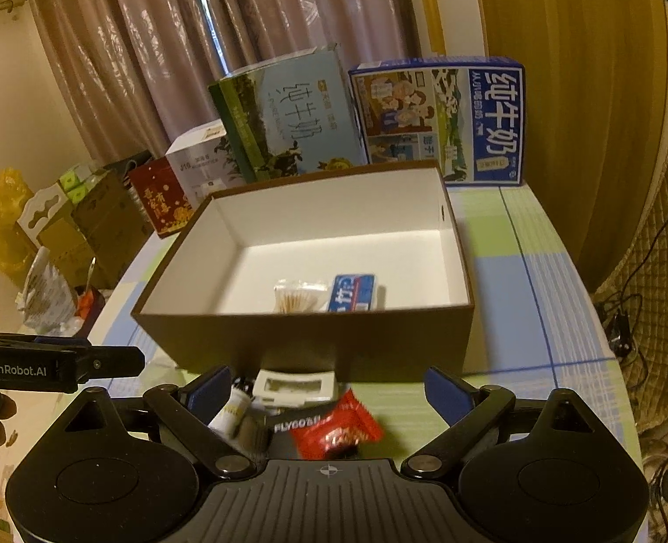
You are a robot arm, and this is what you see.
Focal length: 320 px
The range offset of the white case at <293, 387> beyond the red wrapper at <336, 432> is 10 cm.
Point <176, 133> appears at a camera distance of 139 cm.
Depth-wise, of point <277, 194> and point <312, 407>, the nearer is point <312, 407>.
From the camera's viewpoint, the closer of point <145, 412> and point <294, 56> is point <145, 412>.
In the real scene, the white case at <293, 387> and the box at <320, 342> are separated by 8 cm, point to point.
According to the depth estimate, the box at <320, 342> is 28 cm from the camera.
